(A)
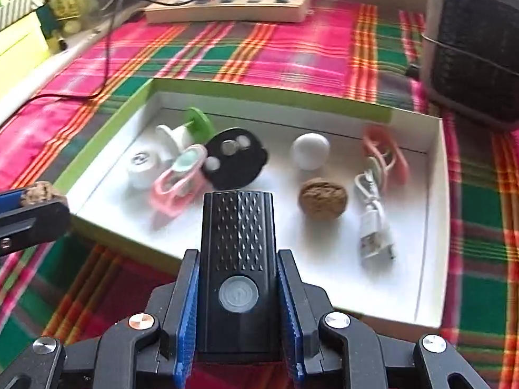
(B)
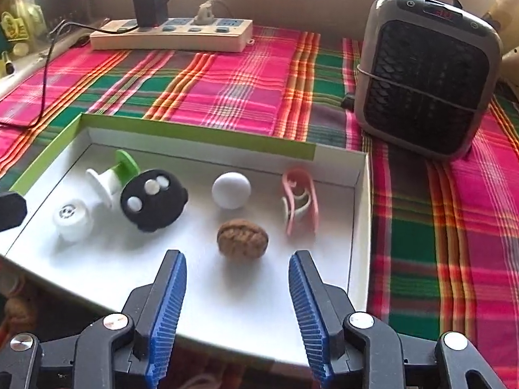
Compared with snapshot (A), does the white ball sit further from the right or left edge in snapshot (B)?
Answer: Right
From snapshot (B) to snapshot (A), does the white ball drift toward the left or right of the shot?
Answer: Right
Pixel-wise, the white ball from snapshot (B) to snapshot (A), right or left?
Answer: Right
